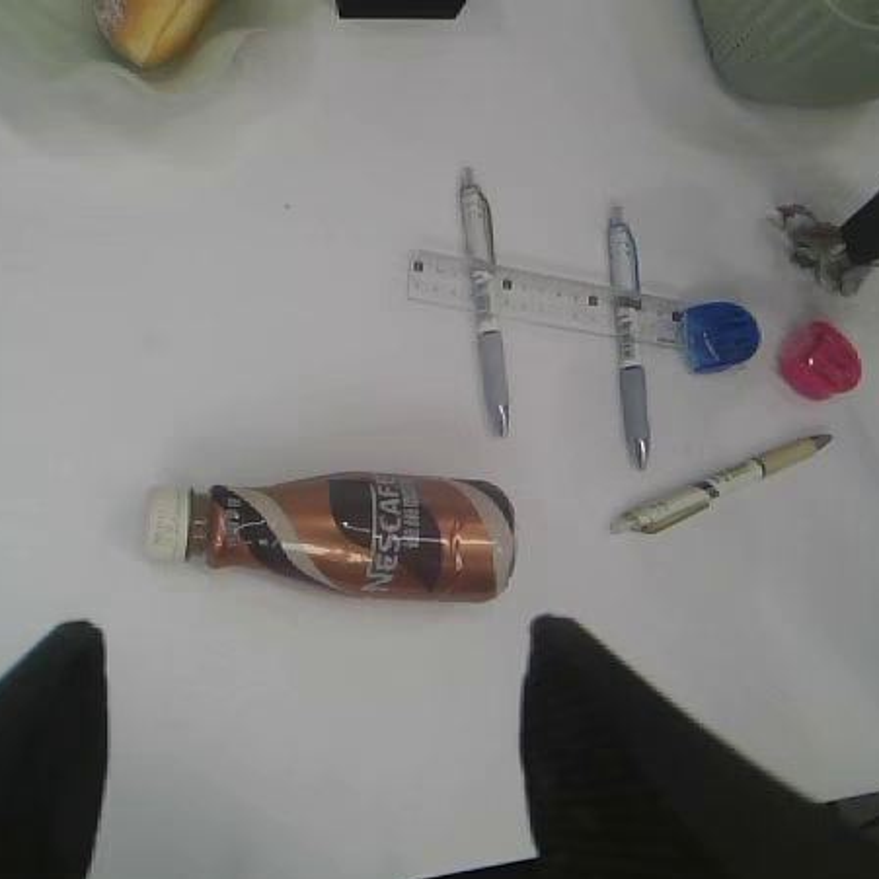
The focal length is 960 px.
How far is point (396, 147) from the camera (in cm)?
52.0
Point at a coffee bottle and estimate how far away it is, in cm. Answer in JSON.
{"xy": [359, 536], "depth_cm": 41.3}
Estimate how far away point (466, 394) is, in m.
0.50
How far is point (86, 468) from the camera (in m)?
0.45
